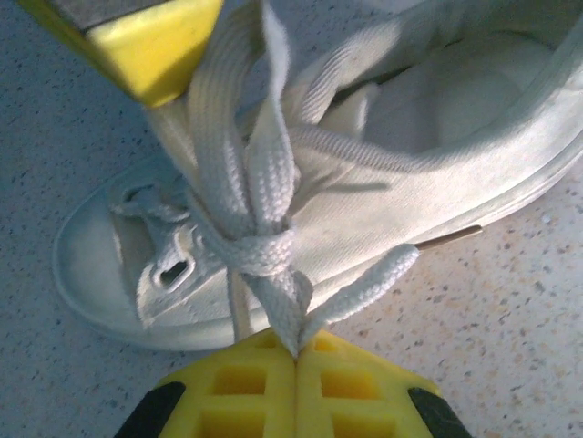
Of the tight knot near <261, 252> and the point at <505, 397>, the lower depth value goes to the tight knot near <261, 252>.
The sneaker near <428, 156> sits 9.7 cm from the camera.
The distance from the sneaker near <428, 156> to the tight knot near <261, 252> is 5.5 cm.
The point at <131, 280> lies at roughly 15.0 cm from the camera.
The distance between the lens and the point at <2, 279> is 23.6 cm.
